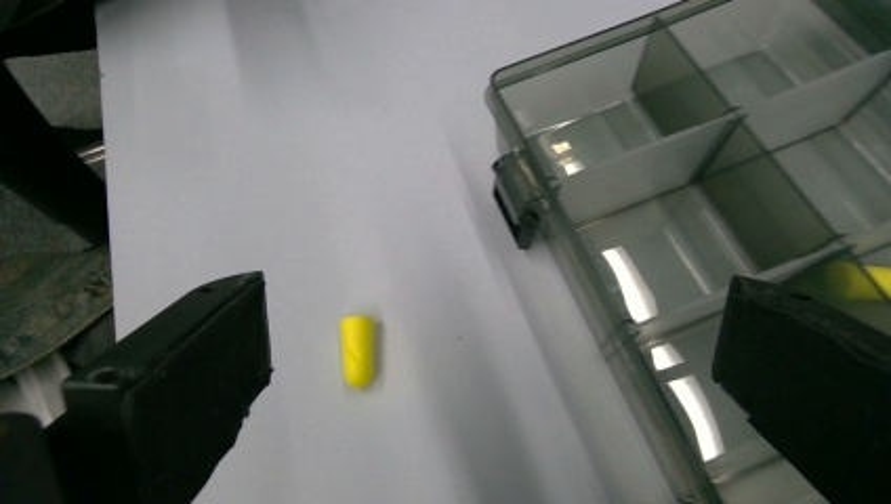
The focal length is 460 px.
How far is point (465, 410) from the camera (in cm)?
15.8
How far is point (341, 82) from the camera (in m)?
0.224
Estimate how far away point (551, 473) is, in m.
0.147
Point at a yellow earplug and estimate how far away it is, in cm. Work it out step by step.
Location: (358, 324)
Edges: (358, 316), (358, 387)
Size in the image = 387 − 316 = 71 px
Real size ≈ 2.5 cm
Depth = focal length × real size ÷ size in the image = 460 × 2.5 ÷ 71 = 16.2 cm
